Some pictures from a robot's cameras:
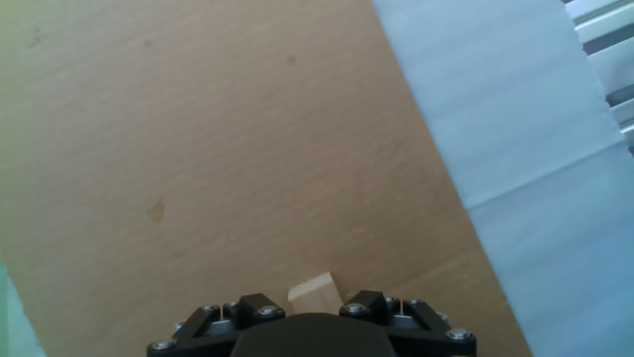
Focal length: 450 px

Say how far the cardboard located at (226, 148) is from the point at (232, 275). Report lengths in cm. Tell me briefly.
Around 8.2 cm, point to point.

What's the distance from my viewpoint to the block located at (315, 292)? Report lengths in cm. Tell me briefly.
About 26.5 cm from the camera.

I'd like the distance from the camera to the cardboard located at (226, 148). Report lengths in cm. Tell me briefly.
I'd estimate 29.4 cm.

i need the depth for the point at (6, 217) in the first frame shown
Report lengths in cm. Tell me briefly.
Around 28.7 cm.

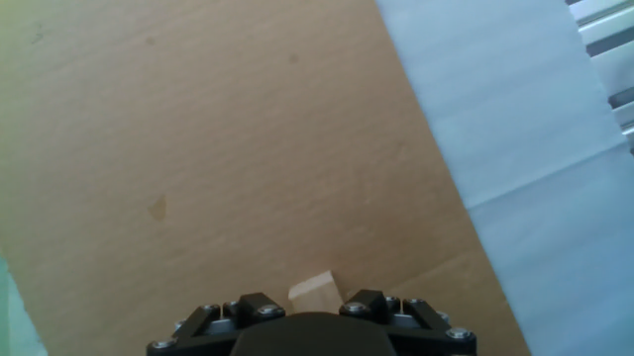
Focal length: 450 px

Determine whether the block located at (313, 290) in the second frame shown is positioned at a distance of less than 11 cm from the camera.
No

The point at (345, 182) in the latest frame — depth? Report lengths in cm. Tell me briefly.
Around 29.7 cm.

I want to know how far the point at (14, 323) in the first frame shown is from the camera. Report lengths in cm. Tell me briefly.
28.5 cm or so.

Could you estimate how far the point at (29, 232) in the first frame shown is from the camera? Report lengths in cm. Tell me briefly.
I'd say 28.7 cm.

